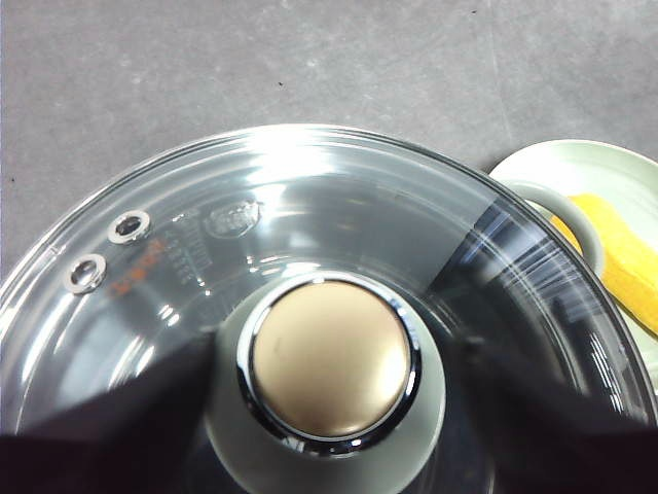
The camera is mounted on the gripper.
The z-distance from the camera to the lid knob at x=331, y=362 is 11.5 centimeters.
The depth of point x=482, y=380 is 11.4 centimeters.
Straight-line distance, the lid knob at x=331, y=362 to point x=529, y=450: 4.7 centimeters.
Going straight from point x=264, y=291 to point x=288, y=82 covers 34.4 centimeters.
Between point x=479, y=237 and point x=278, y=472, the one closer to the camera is point x=278, y=472.
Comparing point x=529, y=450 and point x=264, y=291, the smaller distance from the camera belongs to point x=529, y=450.
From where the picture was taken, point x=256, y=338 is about 11.8 centimeters away.
